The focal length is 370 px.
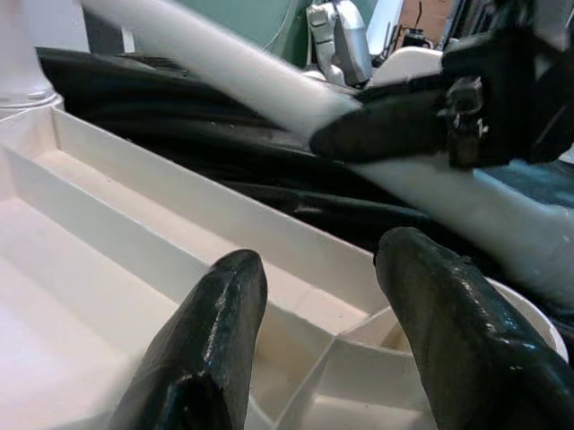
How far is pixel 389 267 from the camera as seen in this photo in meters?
0.099

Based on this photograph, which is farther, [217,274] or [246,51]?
[246,51]

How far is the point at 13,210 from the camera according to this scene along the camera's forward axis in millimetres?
241

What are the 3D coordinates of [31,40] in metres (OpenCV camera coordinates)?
(-0.206, -0.143, 0.285)

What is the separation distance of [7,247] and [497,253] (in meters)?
0.274

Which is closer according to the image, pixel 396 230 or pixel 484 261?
pixel 396 230

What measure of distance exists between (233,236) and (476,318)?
185 mm

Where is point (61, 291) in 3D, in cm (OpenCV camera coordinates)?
(-11.9, 3.5, 18.6)

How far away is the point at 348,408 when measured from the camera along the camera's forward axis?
5.47 inches

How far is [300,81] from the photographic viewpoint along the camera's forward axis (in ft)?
0.637

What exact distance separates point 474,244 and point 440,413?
0.510 ft

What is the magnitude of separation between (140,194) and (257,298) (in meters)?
0.210

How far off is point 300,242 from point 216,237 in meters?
0.065

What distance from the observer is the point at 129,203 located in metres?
0.261

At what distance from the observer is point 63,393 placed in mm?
141

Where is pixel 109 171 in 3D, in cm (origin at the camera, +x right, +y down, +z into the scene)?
(-14.3, -3.9, 28.4)

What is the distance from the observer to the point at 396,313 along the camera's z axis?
96 millimetres

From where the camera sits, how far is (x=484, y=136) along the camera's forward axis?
0.156m

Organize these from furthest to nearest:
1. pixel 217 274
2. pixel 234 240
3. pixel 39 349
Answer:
pixel 234 240 > pixel 39 349 > pixel 217 274

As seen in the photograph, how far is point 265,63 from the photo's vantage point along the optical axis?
0.202 m

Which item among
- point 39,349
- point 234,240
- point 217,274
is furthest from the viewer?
point 234,240

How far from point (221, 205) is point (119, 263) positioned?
0.067 meters

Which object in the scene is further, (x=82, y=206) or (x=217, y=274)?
(x=82, y=206)
